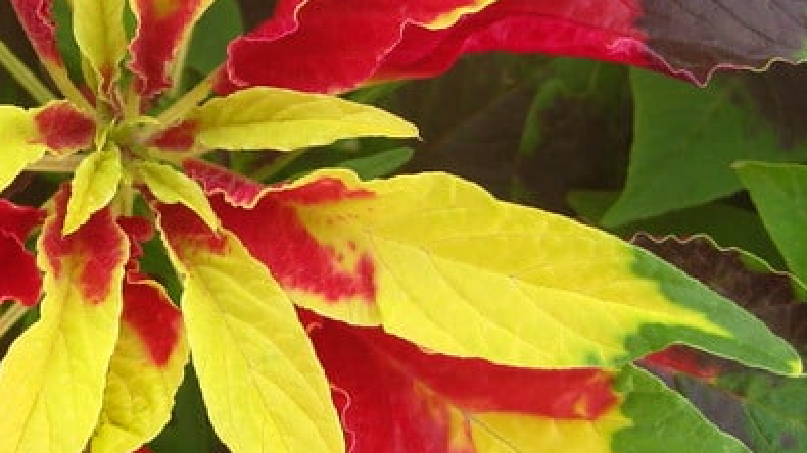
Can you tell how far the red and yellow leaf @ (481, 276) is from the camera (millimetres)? 431 mm
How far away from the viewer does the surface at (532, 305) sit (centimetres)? 42.6 cm
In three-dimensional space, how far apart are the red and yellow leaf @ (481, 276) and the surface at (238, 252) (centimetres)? 4.3 cm
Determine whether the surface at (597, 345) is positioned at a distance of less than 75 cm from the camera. yes
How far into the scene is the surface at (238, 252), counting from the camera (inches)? 17.7 in
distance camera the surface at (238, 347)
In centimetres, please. 44.1 cm
